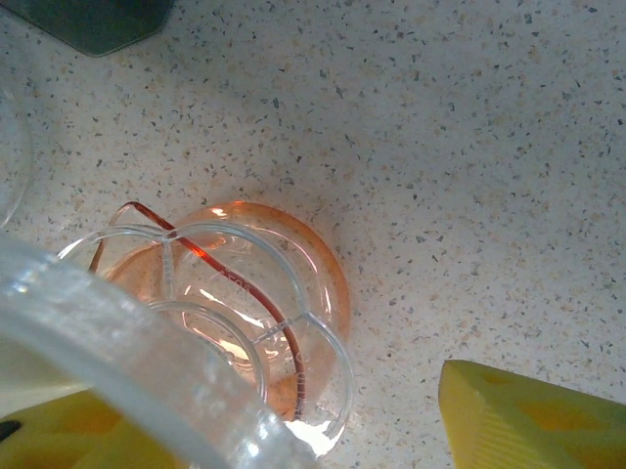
> Determine whether point (532, 400) is located at a distance greater than 0.13 metres from the camera. Write 1 for yes and 0 for no.
0
> From the camera, how far is point (271, 284)?
0.193 metres
> Please tell me the depth of point (420, 400) as seen from the camera.
0.197 metres
> Is point (78, 71) or is point (529, 402) the farther one from the camera?
Point (78, 71)
> How much is the distance from point (420, 400) to point (94, 157)?
0.210 metres
> Point (529, 402) and point (271, 284): distance?
0.138 metres
